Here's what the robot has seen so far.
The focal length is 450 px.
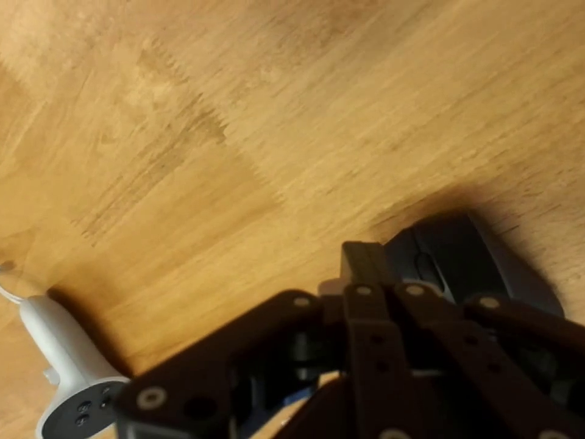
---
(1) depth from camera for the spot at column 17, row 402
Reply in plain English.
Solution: 0.421 m.
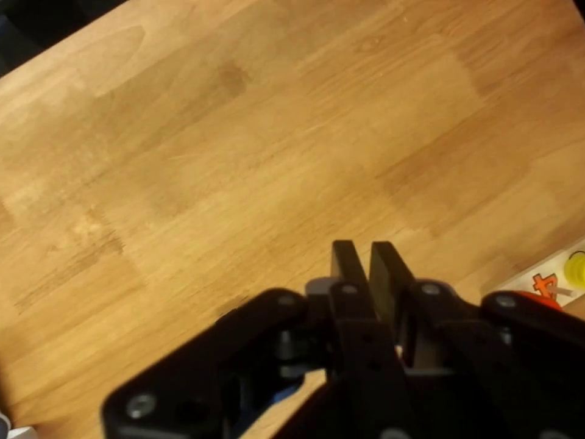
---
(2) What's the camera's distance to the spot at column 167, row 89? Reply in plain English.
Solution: The camera is 0.484 m from the spot at column 167, row 89.
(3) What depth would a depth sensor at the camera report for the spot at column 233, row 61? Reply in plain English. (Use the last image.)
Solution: Its depth is about 0.489 m.
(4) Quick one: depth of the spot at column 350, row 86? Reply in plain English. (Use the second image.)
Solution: The camera is 0.499 m from the spot at column 350, row 86.
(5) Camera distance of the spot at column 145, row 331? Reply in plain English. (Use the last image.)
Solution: 0.485 m from the camera.
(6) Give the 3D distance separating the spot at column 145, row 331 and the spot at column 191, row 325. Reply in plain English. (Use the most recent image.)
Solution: Just about 0.050 m.
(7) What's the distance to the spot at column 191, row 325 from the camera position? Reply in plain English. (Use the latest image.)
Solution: I'd estimate 0.488 m.
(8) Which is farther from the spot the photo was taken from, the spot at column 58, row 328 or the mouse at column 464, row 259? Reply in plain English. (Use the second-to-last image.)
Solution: The spot at column 58, row 328 is the farther one.
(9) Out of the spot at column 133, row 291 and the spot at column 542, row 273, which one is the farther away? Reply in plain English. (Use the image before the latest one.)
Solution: Farther: the spot at column 133, row 291
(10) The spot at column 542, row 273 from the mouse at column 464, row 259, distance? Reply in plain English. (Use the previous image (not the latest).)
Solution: Somewhere around 0.048 m.
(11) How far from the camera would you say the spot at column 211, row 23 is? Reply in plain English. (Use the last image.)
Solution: It's roughly 0.487 m from the lens.
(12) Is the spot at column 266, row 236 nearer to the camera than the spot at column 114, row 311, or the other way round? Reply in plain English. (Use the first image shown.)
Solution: It looks like the spot at column 266, row 236 is nearer.
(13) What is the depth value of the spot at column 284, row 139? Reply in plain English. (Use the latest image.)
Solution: 0.494 m or so.
